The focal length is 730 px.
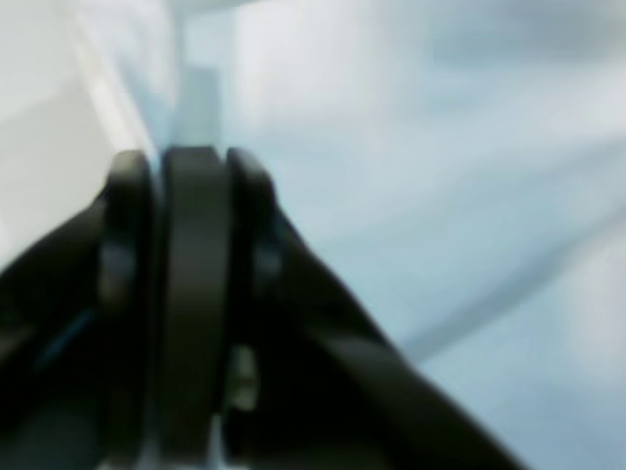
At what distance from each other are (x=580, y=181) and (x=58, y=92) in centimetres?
11.8

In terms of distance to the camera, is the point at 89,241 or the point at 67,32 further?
the point at 67,32

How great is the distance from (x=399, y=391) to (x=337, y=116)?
98 mm

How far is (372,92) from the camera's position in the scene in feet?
0.55

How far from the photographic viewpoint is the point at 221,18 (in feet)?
0.54

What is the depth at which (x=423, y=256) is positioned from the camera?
16.4cm

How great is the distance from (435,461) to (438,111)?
0.379ft

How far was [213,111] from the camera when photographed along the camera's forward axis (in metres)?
0.16

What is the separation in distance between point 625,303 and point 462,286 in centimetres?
3.7

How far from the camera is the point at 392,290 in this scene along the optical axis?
0.16 meters

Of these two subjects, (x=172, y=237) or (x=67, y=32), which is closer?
(x=172, y=237)

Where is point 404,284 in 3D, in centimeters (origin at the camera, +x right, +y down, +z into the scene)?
(1.9, 1.1, 16.1)

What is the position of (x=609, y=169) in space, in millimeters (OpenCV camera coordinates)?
(64, -15, 176)

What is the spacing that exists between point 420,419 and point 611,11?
0.15 metres

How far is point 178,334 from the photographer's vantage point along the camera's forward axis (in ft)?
0.31

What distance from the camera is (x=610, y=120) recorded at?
179mm

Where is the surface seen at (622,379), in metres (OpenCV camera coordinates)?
(0.065, 0.031, 0.170)

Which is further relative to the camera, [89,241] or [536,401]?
[536,401]

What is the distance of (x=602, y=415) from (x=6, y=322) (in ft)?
0.44

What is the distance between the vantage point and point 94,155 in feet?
0.51

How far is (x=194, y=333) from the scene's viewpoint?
0.09m
